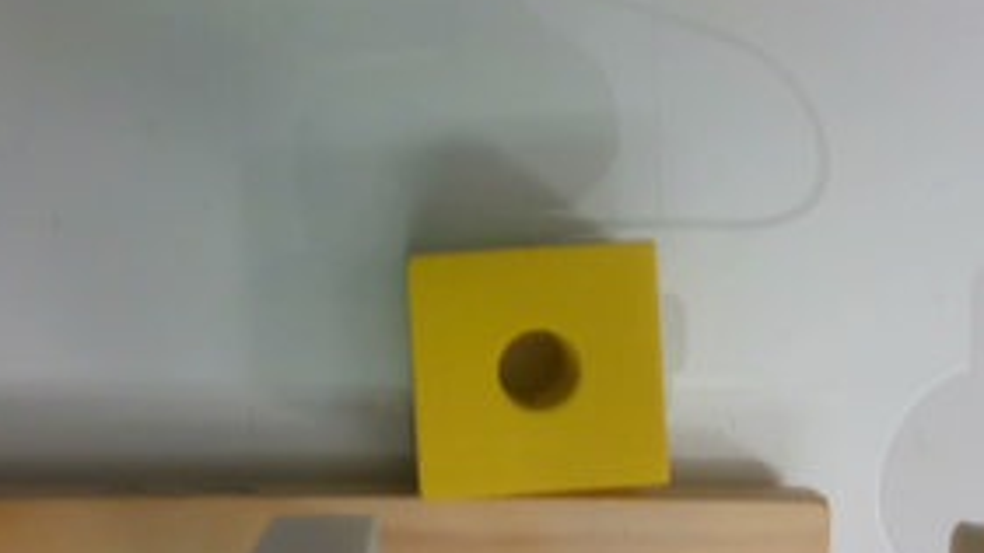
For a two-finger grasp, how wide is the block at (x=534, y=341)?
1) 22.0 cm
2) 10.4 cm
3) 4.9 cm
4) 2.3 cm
3
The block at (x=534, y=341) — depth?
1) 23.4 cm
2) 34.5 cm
1
